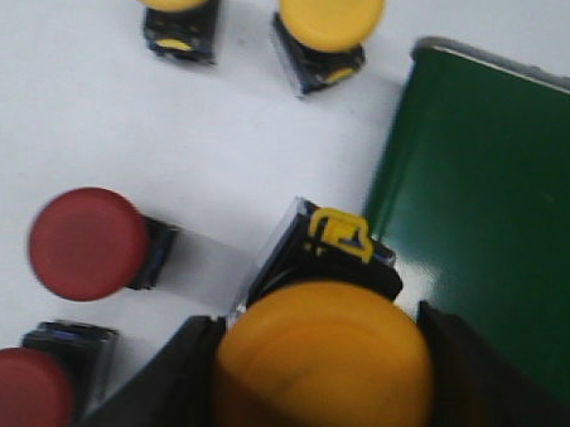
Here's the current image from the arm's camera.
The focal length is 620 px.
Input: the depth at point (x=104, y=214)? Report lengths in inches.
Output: 8.2 in
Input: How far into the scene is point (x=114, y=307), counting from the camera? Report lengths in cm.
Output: 28.1 cm
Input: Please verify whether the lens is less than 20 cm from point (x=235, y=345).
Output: yep
